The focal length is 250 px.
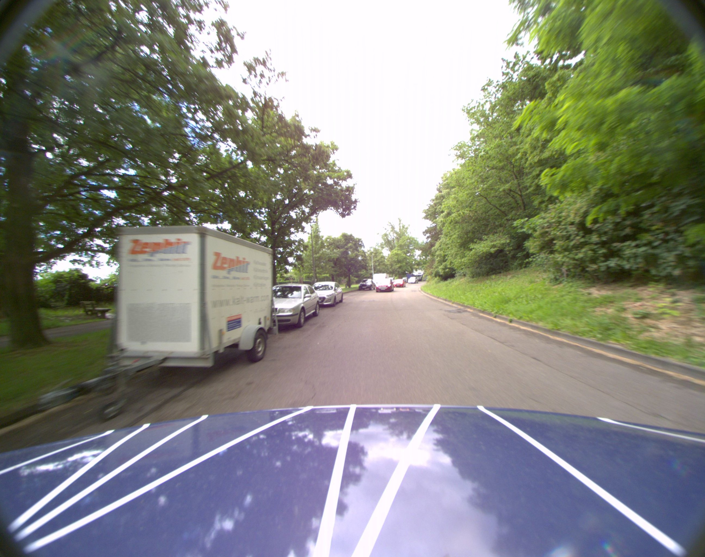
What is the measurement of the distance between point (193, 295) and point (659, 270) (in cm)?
972

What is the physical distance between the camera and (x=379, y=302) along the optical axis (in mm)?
17497

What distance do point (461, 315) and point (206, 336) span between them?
32.2ft

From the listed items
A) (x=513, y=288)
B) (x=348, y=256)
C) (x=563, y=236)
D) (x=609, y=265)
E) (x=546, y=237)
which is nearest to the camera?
(x=609, y=265)

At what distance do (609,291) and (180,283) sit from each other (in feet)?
35.3

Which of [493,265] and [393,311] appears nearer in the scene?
[393,311]

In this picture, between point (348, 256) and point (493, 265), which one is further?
point (348, 256)

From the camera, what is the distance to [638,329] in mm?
5166

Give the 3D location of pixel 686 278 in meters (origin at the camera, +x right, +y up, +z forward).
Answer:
(7.70, 0.05, 5.72)

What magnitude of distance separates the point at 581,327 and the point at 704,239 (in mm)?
2644

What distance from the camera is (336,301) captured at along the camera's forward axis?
1490 centimetres

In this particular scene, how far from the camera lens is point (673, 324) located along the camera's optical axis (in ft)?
15.3

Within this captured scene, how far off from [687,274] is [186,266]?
402 inches

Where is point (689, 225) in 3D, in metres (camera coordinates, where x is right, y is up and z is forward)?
(7.00, 1.17, 5.15)

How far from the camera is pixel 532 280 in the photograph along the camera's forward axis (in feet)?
39.0

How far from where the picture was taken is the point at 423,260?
7996 centimetres

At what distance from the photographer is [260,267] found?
553cm

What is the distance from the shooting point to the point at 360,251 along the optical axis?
3433cm

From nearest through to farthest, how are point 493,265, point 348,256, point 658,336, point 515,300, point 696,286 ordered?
point 658,336 → point 696,286 → point 515,300 → point 493,265 → point 348,256

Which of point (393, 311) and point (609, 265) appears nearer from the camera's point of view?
point (609, 265)

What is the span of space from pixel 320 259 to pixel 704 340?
24793 mm

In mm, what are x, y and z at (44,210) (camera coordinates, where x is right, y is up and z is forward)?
(-6821, 1567, 5462)

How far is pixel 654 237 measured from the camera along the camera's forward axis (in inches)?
244
